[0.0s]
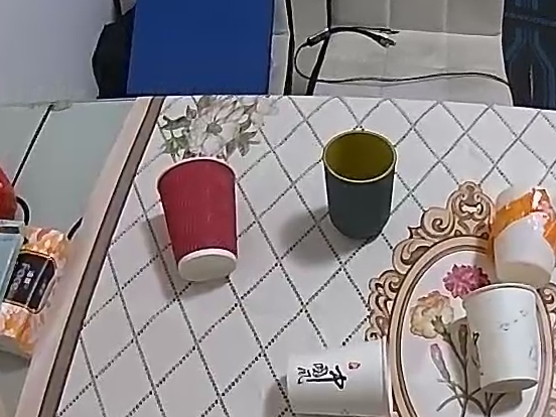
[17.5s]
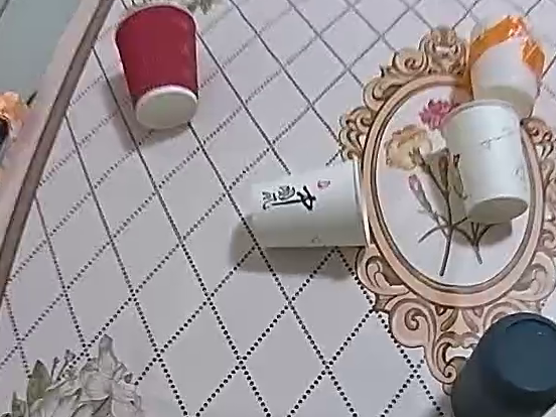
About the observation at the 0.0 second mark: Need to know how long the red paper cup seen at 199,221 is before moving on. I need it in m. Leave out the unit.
0.130
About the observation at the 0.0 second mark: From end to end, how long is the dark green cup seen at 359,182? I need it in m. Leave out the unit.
0.119
